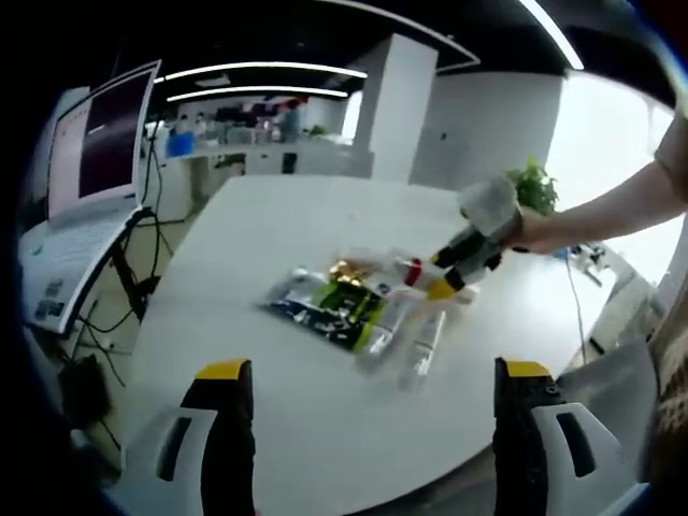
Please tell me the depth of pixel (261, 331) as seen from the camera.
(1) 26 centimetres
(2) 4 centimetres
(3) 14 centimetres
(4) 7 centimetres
(1) 26 centimetres
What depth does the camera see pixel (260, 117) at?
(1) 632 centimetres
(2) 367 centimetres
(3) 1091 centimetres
(2) 367 centimetres
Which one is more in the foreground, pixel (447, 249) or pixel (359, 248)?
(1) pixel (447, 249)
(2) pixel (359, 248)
(1) pixel (447, 249)
